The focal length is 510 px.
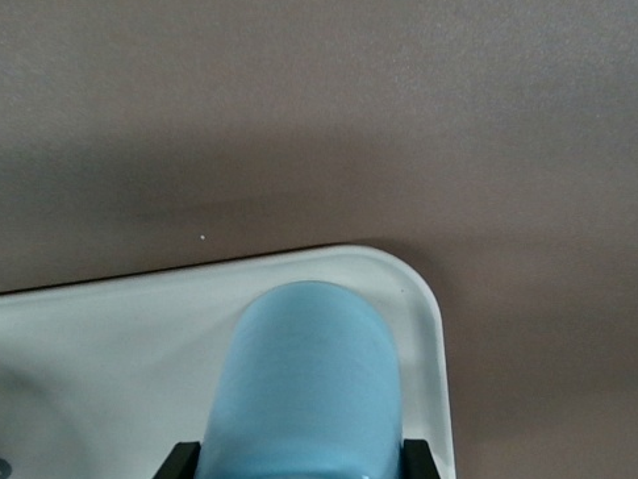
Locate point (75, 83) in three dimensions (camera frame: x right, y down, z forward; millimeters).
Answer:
(-82, -53, 178)

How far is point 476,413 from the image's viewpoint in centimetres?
20.7

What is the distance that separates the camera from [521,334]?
197 mm

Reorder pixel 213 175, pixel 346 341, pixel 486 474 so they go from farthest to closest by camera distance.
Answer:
pixel 486 474, pixel 213 175, pixel 346 341

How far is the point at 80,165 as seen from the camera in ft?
0.605

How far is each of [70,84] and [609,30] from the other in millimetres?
182

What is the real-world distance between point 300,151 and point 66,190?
0.281ft

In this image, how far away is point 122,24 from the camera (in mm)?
173

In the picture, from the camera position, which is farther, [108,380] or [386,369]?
[108,380]

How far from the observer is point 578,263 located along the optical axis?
0.621ft

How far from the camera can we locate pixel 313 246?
192 millimetres

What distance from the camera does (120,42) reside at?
17.4 cm

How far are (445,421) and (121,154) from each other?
0.530 ft

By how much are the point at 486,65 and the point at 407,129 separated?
0.109 ft

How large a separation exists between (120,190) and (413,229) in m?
0.107

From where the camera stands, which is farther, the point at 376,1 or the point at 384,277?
the point at 384,277

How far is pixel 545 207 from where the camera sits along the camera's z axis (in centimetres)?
18.4

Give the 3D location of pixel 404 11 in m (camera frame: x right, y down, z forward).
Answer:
(0.028, -0.074, 0.169)

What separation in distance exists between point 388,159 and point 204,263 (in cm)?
7.9

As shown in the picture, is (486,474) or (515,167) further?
(486,474)

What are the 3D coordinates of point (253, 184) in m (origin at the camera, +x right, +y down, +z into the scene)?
(-0.023, -0.019, 0.185)

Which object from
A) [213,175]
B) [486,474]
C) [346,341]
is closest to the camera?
[346,341]

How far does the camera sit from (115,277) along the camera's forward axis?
0.645ft
